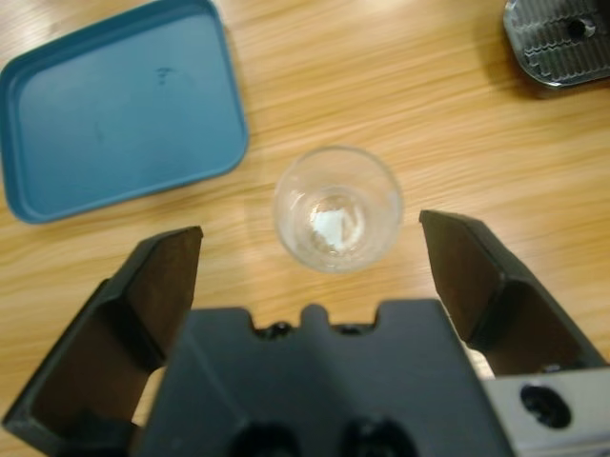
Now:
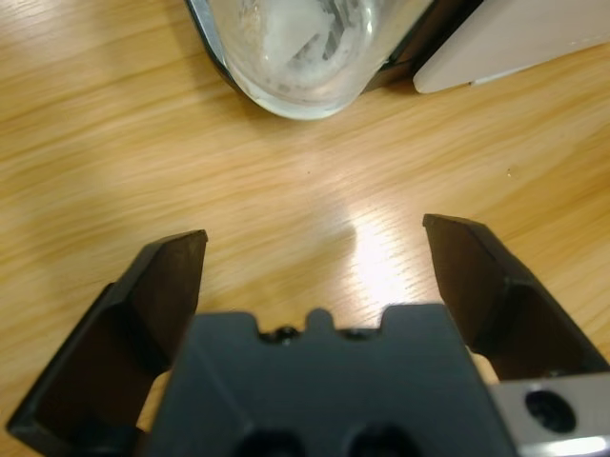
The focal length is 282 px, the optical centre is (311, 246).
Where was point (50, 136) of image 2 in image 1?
[408, 106]
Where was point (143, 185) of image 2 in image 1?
[453, 136]
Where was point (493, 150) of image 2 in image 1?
out of view
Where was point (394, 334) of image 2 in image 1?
on the gripper
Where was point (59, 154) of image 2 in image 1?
[411, 116]
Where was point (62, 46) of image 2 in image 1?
[420, 58]
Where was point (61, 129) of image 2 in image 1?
[414, 103]
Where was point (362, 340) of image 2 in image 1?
on the gripper
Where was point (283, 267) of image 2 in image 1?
[531, 195]
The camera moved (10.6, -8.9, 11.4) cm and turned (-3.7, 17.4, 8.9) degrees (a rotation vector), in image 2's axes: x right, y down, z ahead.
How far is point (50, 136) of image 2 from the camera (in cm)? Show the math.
Match in image 1: (408, 106)
Lens distortion: small
With the camera's turn undone = (408, 106) rotated by (3.7, -17.4, -8.9) degrees = (297, 83)
Parallax in x = 297 - 50 = 247 px
Pixels from centre = 297 - 311 = -14 px
Depth = (focal length · move right - pixels from centre · move ahead) / parallax = (282 · 10.6 - (-14) · 11.4) / 247 = (2989.2 - (-159.6)) / 247 = 3148.8 / 247 = 12.7 cm
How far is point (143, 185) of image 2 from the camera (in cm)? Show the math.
Match in image 1: (453, 136)
Lens distortion: small
With the camera's turn undone = (453, 136) rotated by (3.7, -17.4, -8.9) degrees = (342, 112)
Parallax in x = 342 - 143 = 199 px
Pixels from centre = 342 - 311 = 31 px
Depth = (focal length · move right - pixels from centre · move ahead) / parallax = (282 · 10.6 - 31 · 11.4) / 199 = (2989.2 - 353.4) / 199 = 2635.8 / 199 = 13.2 cm
